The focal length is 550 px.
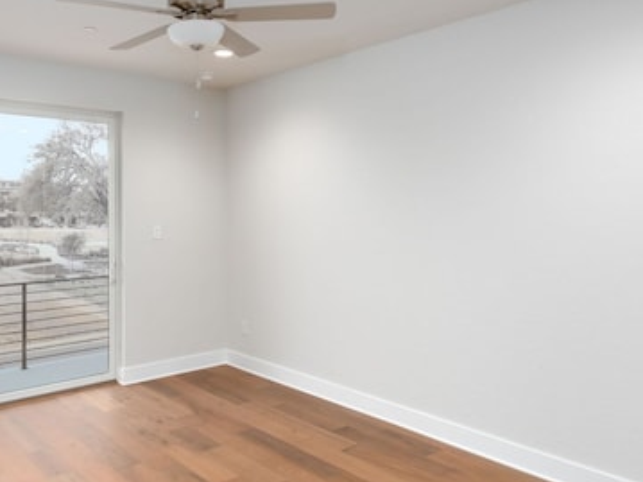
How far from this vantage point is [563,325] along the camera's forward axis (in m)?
3.34

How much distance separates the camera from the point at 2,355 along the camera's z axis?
13.7ft

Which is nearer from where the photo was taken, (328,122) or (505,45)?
(505,45)

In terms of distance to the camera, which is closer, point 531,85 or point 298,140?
point 531,85

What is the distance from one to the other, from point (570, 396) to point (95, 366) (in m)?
3.61

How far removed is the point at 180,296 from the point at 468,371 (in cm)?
258

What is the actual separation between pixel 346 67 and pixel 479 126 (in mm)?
1195

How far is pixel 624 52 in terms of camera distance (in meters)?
3.05

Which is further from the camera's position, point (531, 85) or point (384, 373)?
point (384, 373)

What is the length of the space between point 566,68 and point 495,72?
403mm

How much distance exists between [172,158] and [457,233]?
2.61m

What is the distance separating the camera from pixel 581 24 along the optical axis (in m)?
3.15

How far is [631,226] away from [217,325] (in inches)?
139

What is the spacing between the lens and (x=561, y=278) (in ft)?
10.9

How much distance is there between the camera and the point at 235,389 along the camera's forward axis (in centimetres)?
464

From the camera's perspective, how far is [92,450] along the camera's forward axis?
3.34 metres

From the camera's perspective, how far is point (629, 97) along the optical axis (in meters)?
3.06

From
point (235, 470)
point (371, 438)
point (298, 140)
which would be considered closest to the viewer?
point (235, 470)

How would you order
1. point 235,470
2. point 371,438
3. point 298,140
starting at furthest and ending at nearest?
point 298,140 → point 371,438 → point 235,470

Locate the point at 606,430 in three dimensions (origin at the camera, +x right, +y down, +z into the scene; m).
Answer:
(1.44, 0.97, 3.22)

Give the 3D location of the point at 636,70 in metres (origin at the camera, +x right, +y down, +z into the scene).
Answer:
(1.55, -0.87, 3.02)

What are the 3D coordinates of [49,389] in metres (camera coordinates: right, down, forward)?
(-2.22, 1.22, 4.24)

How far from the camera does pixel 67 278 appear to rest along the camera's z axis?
4457mm
